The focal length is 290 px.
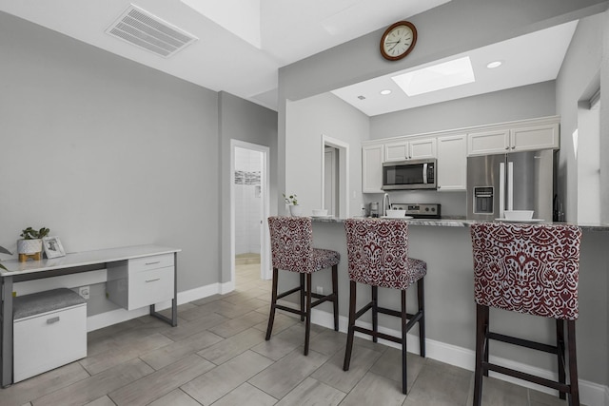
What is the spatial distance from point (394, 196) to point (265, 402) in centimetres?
404

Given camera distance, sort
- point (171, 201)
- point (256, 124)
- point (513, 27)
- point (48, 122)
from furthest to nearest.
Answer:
point (256, 124), point (171, 201), point (48, 122), point (513, 27)

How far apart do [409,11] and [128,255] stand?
10.0 feet

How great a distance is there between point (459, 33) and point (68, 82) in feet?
10.7

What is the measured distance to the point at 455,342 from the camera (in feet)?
6.91

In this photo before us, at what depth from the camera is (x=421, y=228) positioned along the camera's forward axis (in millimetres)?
2271

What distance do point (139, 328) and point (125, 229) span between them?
99 centimetres

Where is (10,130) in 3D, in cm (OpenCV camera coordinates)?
(-232, -57, 227)

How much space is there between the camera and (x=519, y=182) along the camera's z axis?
3.44 metres

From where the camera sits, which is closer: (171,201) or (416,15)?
(416,15)

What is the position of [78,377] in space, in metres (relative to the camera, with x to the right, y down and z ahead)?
(-1.56, 1.21, 1.98)

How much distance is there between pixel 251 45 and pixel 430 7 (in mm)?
1528

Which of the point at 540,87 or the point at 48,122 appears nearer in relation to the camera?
the point at 48,122

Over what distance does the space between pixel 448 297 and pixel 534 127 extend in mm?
2954

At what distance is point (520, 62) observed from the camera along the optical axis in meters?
3.30

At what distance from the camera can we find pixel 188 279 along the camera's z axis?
11.5 feet

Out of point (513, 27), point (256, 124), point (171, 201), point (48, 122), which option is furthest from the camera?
point (256, 124)

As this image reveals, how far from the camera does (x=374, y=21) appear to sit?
2367mm

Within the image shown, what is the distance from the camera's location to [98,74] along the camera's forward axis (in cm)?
274

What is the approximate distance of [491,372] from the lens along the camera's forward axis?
1.97 m

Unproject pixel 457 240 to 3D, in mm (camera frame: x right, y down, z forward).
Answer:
(1125, 273, 2115)

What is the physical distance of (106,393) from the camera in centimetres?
181

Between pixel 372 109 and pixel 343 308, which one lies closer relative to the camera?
pixel 343 308
